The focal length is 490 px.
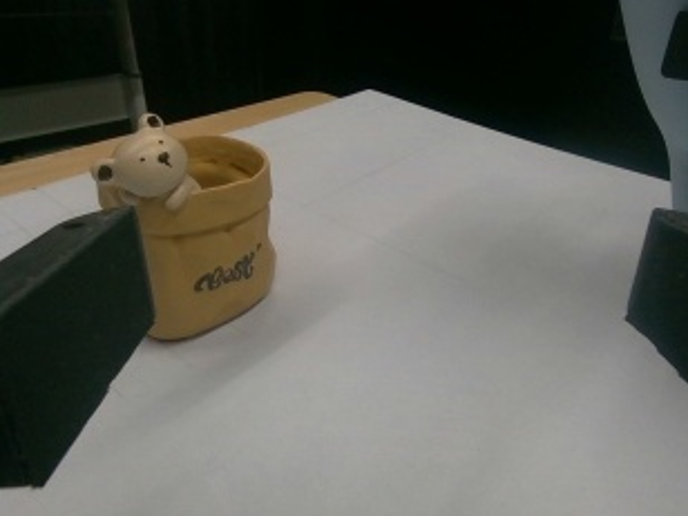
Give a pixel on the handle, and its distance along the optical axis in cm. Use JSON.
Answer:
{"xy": [677, 121], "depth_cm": 20.0}

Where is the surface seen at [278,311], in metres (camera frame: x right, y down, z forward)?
(-0.035, 0.029, 0.264)

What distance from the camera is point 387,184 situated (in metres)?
0.403

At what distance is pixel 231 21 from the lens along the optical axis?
7.360ft

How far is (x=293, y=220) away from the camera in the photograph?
1.133ft

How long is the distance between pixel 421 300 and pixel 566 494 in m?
0.124

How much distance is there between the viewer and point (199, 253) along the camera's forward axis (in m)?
0.219

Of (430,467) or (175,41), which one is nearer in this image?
(430,467)

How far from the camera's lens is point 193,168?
0.264m

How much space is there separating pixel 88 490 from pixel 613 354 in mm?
250

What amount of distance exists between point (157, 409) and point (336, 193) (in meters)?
0.223

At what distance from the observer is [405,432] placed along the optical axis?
0.675 ft

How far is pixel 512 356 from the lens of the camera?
247 millimetres

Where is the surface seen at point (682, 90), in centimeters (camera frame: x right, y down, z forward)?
(13.8, -6.8, 19.0)

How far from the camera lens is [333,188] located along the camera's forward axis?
39.1 centimetres

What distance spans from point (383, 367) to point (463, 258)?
0.117m

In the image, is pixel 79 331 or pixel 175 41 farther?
pixel 175 41

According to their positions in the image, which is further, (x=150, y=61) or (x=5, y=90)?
(x=150, y=61)
